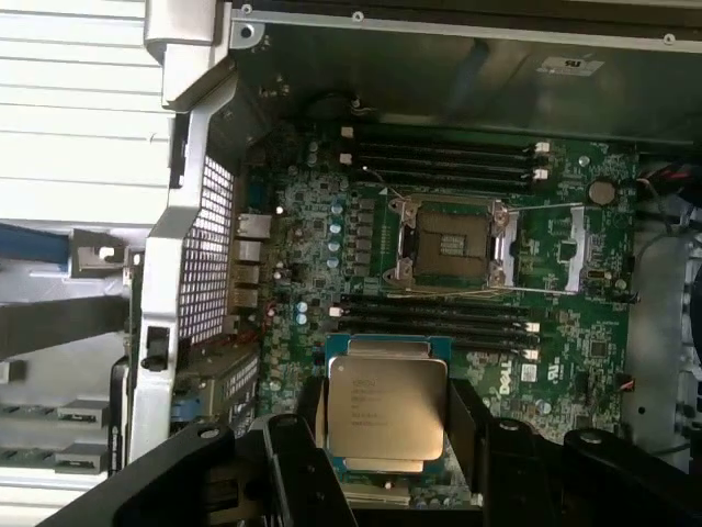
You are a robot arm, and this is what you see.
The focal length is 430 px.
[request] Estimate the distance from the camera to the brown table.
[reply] No brown table in this image
[request] So how far away from us is the cpu in this picture?
[reply] 0.140 metres
[request] Please compute the straight-line distance between the spot at pixel column 374, row 27 and the spot at pixel column 48, row 470.
[reply] 0.404 metres
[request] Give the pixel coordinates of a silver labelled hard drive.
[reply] Silver labelled hard drive not visible
[request] What depth would a depth sensor at the camera report for the spot at pixel column 593, row 137?
[reply] 0.335 metres
